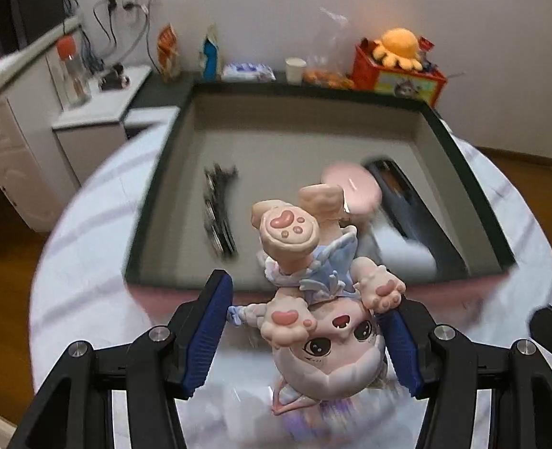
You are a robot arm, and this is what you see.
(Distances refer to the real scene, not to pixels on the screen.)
1. What distance is there between the point at (510, 213) and the point at (95, 50)?
140.7 centimeters
2. Depth of the point at (247, 242) from the viewer?
24.0 centimeters
3. The point at (119, 21) farther than the point at (414, 435) by?
67.1 centimeters
4. Depth of the point at (325, 115) from the viewer?
32.4 centimeters
